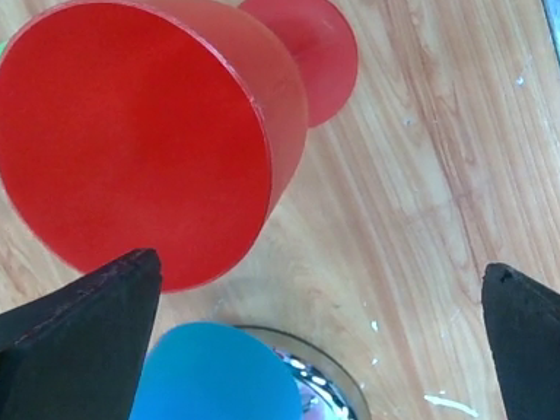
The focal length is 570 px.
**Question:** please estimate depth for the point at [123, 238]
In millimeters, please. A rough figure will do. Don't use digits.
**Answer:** one hundred eighty millimetres

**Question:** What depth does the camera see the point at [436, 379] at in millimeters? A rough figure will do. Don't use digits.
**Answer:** three hundred forty-seven millimetres

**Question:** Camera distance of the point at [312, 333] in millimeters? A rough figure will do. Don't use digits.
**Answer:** three hundred sixty millimetres

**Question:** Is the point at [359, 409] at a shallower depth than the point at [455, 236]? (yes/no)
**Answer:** no

